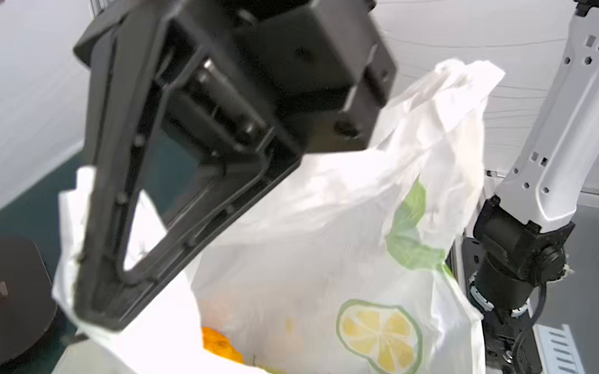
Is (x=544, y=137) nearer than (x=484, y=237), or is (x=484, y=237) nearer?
(x=544, y=137)

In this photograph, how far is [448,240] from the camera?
0.200m

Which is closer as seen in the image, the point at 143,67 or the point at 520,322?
the point at 143,67

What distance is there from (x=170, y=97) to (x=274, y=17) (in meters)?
0.033

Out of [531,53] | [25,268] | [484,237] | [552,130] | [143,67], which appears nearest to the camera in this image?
[143,67]

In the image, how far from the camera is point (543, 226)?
389 mm

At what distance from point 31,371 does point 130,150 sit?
17.60 inches

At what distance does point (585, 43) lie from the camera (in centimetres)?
32.0

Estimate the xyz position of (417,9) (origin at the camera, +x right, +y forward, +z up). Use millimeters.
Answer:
(188, 631, 269)

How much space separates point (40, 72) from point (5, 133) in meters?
0.118

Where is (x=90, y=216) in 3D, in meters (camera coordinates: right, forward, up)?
(-0.050, 0.089, -0.007)

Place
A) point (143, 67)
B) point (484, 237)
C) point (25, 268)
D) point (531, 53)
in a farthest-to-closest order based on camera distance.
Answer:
point (531, 53) > point (25, 268) > point (484, 237) > point (143, 67)

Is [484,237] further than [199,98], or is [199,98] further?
[484,237]

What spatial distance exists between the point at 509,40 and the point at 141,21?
667mm

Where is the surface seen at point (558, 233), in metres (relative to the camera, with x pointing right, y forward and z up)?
(0.265, 0.406, -0.045)

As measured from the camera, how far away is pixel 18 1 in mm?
595

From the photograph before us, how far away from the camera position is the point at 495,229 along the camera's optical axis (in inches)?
16.97

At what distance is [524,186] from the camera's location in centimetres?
39.3

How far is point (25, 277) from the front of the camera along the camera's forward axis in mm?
478

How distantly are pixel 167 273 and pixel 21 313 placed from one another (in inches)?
18.26

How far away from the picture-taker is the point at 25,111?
63.7 cm

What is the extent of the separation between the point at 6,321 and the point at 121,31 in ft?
1.579

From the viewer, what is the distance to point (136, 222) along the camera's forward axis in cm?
10.0
